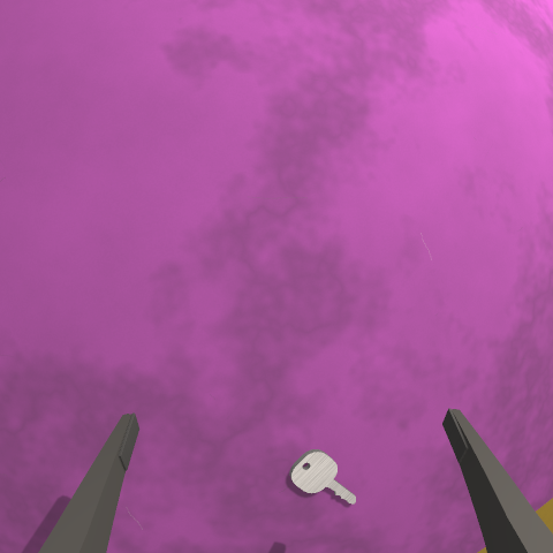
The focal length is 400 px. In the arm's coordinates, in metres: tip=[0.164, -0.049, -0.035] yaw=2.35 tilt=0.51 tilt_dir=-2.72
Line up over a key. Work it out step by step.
Key: pixel (318, 475)
Where the gripper would land: (260, 380)
Offset right in the picture ~ 0.029 m
Offset up in the picture ~ -0.051 m
Picture right, in the arm's axes = (cos(yaw), sin(yaw)) = (cos(2.35), sin(2.35)) = (-0.703, 0.711)
Picture up, in the arm's axes = (-sin(yaw), cos(yaw)) = (-0.711, -0.703)
Move = offset right * picture right + offset up * picture up = 0.029 * (-0.703, 0.711) + (-0.051) * (-0.711, -0.703) = (0.016, 0.056) m
Target = tip + move = (0.164, -0.049) + (0.016, 0.056) = (0.180, 0.007) m
Distance to move = sqrt(0.016**2 + 0.056**2) = 0.058 m
Already lined up (within 0.02 m)? 0.058 >= 0.02, so no
